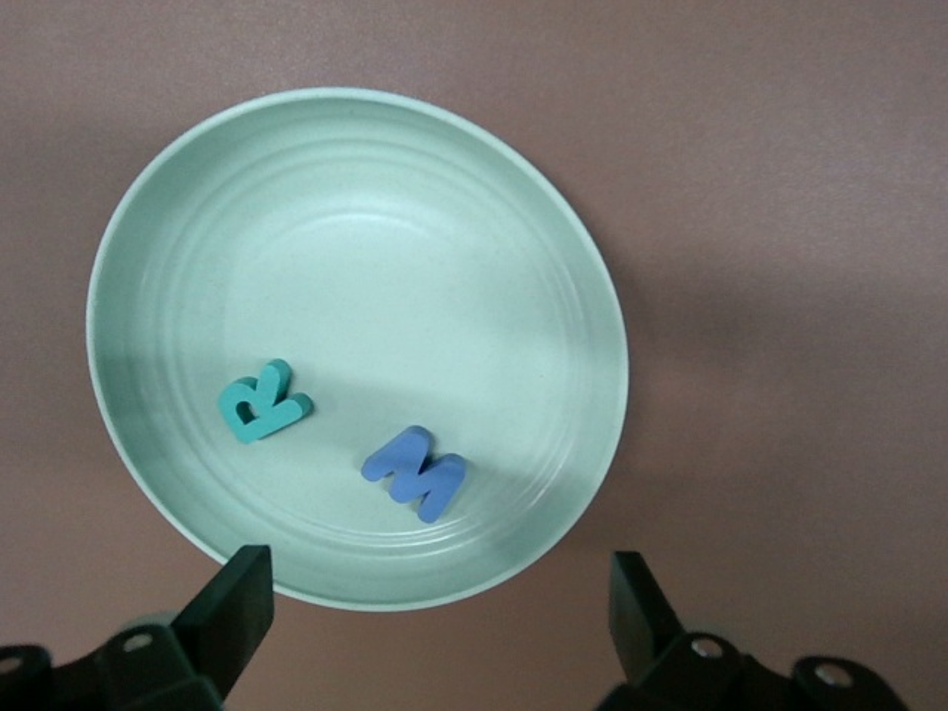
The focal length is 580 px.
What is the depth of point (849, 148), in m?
0.201
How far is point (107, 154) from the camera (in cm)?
21.6
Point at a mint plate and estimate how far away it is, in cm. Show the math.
Location: (356, 237)
Edge pixels: (109, 222), (605, 475)
Span in pixels = sqrt((605 - 109)^2 + (475 - 222)^2) = 557 px
Physical span: about 19.6 cm
Distance from the camera = focal length * physical span / span in pixels = 580 * 19.6 / 557 = 20.4 cm
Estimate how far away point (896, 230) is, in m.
0.208
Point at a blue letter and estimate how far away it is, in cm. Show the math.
Location: (418, 473)
Edge pixels: (386, 446), (452, 498)
Span in pixels = sqrt((452 - 386)^2 + (498 - 446)^2) = 84 px
Physical span: about 3.5 cm
Distance from the camera = focal length * physical span / span in pixels = 580 * 3.5 / 84 = 24.2 cm
